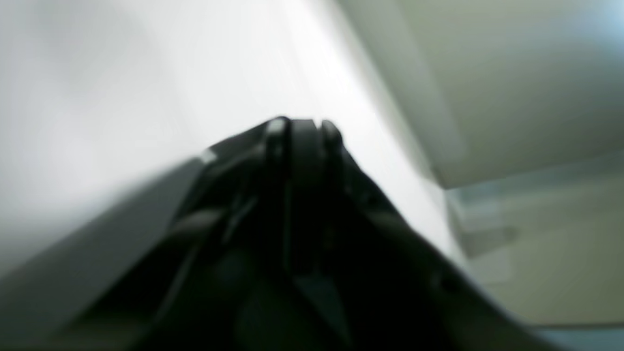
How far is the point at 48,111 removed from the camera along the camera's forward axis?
0.23 meters

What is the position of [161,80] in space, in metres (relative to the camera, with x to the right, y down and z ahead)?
(-0.128, -0.082, 0.309)

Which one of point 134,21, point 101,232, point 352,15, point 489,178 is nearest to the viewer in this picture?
point 101,232

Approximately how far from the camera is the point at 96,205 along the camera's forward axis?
0.23 meters

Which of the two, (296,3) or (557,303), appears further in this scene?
(557,303)

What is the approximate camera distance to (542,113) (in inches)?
31.32

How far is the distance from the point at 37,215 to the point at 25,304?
0.05m

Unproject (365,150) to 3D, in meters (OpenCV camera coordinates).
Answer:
(0.089, -0.043, 0.625)

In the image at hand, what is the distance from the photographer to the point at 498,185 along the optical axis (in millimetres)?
1056

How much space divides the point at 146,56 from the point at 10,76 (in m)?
0.11

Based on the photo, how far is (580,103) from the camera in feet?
2.51

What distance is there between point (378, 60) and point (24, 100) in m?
0.67

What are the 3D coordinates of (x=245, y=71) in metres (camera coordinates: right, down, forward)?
(-0.075, -0.117, 0.411)

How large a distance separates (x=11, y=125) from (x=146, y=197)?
3.65 inches

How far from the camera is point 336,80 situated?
61.1 cm

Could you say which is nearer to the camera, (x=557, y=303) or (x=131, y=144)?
(x=131, y=144)

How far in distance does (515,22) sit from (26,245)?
2.584ft

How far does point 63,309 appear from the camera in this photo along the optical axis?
8.06 inches

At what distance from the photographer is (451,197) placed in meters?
1.00

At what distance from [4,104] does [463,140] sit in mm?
853

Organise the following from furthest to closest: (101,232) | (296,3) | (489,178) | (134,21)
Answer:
(489,178) → (296,3) → (134,21) → (101,232)

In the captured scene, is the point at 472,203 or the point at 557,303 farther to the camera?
the point at 472,203

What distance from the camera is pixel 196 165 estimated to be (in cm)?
31.5
